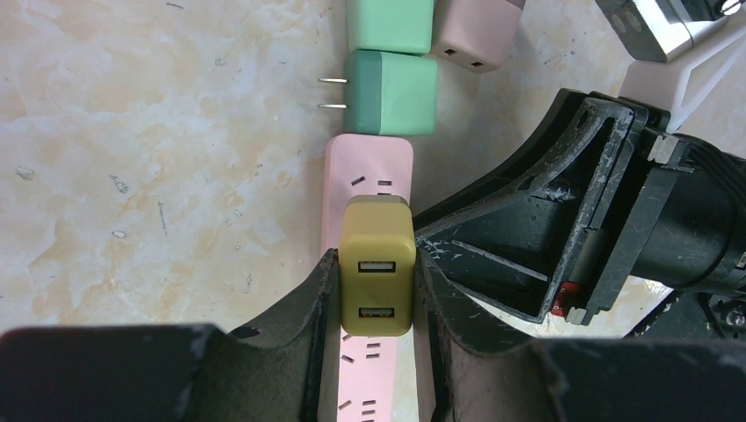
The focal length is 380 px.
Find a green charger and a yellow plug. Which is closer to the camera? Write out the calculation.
Green charger: at (390, 81), depth: about 18.9 cm
Yellow plug: at (376, 242), depth: about 12.3 cm
Comparison: 12.3 < 18.9
Answer: yellow plug
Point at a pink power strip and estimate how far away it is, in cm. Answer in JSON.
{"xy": [369, 160], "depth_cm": 19.2}
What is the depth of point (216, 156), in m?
0.198
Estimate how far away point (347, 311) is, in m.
0.130
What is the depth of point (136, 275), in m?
0.197
